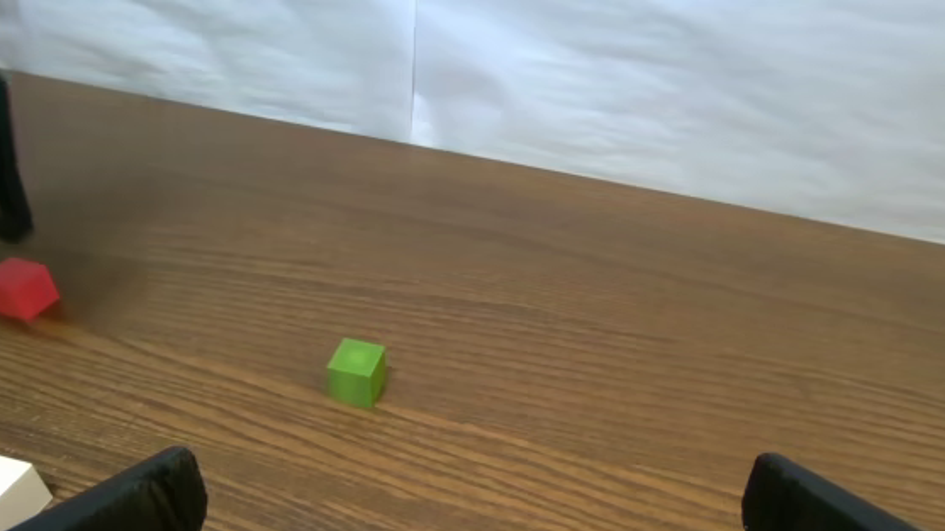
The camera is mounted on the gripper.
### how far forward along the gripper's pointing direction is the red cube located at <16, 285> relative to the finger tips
232mm.

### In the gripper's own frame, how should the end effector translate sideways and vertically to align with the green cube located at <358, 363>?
68mm left / 105mm down.

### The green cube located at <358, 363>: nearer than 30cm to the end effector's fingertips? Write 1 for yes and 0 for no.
1

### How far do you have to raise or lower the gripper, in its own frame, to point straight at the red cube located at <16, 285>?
75mm down.

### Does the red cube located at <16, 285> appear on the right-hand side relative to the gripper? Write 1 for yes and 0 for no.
0

